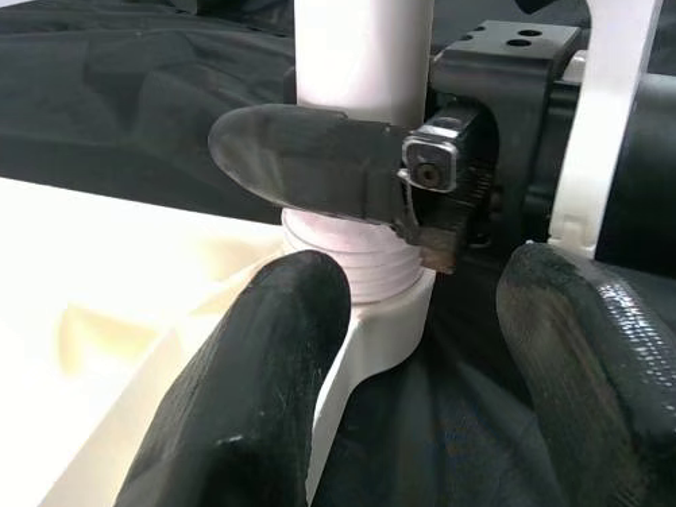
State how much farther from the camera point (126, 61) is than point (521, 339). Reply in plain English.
Roughly 30 cm farther from the camera.
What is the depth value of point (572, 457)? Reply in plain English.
Around 7 cm.
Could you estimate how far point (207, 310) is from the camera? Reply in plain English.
That's 17 cm.
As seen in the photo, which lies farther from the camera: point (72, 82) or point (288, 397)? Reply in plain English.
Point (72, 82).
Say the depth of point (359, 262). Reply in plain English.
Its depth is about 17 cm.
